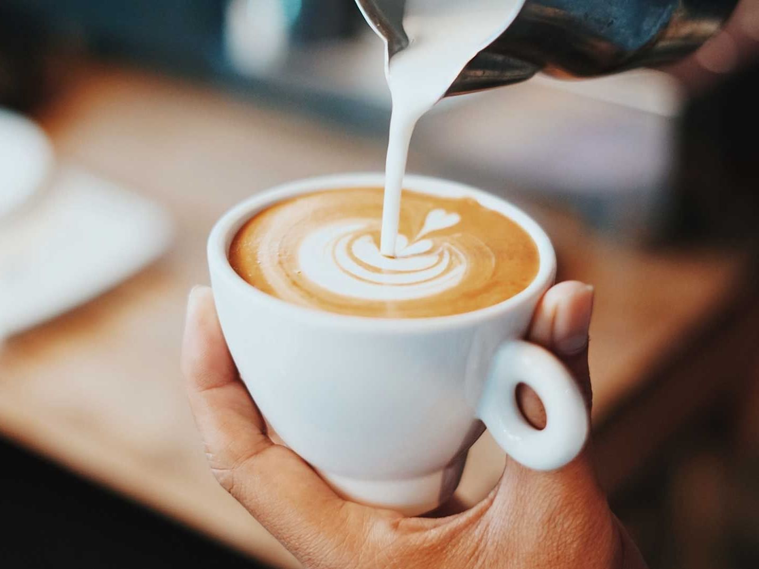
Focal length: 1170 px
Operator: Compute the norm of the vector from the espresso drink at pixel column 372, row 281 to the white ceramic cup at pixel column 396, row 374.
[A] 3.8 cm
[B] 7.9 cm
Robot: [A] 3.8 cm
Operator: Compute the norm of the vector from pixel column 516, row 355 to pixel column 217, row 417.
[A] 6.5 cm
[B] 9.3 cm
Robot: [B] 9.3 cm
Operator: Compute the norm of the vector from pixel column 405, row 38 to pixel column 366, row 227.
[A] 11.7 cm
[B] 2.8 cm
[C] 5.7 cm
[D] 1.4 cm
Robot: [C] 5.7 cm
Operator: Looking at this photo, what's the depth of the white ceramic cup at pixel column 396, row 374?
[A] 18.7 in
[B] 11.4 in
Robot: [B] 11.4 in
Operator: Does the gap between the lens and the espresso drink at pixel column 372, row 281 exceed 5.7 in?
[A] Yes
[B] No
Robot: [A] Yes
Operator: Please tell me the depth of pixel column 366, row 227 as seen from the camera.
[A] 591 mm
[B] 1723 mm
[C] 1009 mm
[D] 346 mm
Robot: [D] 346 mm
